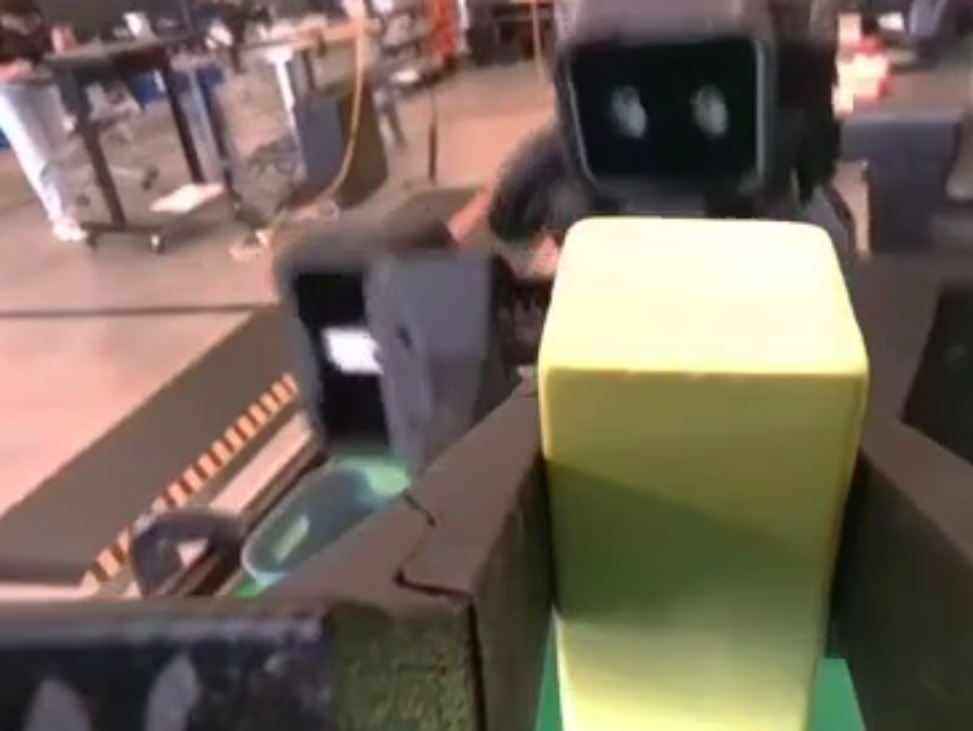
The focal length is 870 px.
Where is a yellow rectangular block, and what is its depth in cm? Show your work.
Pixel: (697, 462)
Edge pixels: (550, 481), (851, 481)
Size in the image = 851 - 550 = 301 px
Actual size ≈ 2.8 cm
Depth = focal length · actual size / size in the image = 870 · 2.8 / 301 = 8.1 cm
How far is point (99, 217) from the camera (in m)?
4.224
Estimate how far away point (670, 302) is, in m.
0.083
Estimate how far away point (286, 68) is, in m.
4.371
